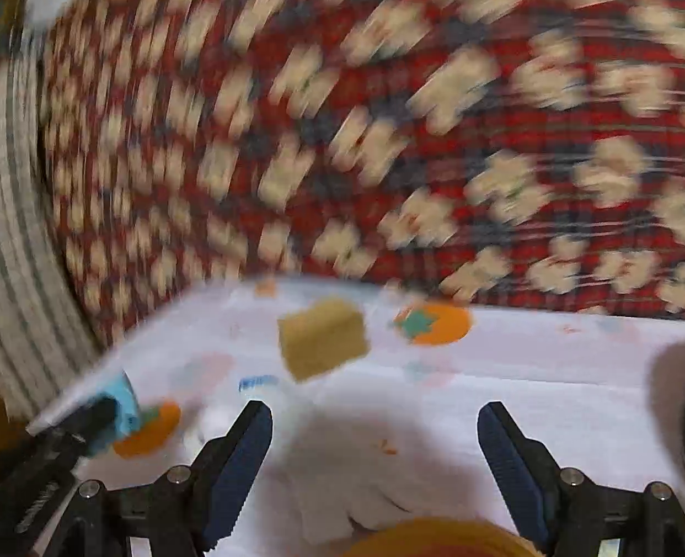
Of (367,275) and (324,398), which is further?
(367,275)

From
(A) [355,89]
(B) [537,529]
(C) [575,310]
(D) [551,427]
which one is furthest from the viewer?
(C) [575,310]

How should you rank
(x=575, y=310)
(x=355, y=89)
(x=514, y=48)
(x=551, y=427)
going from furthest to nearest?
(x=575, y=310), (x=355, y=89), (x=514, y=48), (x=551, y=427)

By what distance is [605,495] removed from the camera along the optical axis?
0.169 feet

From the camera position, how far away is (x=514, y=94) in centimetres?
25.0

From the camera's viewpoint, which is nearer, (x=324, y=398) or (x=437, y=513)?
(x=437, y=513)

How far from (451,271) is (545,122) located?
19.3 centimetres

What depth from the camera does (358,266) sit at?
1.353 ft

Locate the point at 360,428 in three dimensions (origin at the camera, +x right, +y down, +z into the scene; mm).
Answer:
(13, 118, 248)

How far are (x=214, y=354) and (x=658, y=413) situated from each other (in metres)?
0.472

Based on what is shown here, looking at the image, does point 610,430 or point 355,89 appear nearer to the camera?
point 610,430

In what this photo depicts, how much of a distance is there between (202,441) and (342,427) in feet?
0.412

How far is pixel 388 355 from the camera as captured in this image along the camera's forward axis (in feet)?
1.091

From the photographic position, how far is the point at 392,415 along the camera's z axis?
256 mm

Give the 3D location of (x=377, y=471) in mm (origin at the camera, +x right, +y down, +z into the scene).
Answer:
(22, 133, 207)

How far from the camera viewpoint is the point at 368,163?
13.31 inches

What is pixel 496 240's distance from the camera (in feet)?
1.067

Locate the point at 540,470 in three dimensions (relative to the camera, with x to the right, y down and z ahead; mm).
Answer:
(50, 48, 65)

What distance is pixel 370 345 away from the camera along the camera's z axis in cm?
35.1

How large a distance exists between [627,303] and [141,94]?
74.2cm

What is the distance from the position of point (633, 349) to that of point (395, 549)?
0.321 metres

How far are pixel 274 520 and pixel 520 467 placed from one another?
0.594ft

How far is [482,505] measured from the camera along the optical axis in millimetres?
165
